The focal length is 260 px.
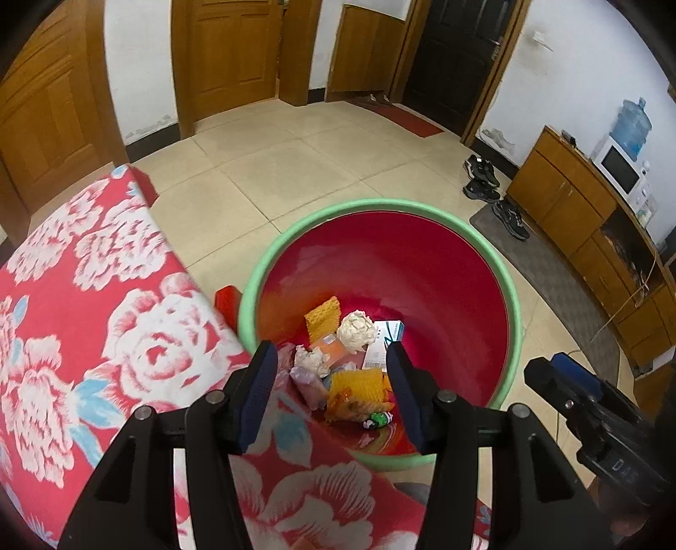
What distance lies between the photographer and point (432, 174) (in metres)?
1.332

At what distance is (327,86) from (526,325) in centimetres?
207.3

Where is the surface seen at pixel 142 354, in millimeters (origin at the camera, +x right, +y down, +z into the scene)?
(-115, 45, 119)

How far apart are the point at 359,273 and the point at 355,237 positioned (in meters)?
0.070

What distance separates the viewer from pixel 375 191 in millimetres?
1142

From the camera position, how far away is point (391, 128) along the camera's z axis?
1.623m

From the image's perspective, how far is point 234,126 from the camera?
135.6 centimetres

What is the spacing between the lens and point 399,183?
1212 millimetres

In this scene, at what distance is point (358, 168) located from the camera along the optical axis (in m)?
1.234

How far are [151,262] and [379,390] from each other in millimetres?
310

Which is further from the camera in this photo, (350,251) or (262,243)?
(262,243)

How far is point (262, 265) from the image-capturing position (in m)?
0.201

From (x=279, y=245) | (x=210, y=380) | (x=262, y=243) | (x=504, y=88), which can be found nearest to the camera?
(x=210, y=380)

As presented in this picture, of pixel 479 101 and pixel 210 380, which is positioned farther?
pixel 479 101

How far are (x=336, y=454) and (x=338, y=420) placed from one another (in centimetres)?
23.6

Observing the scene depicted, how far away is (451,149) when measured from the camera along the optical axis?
1632 mm

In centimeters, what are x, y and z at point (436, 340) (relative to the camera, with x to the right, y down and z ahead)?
(14.4, 8.6, 34.1)
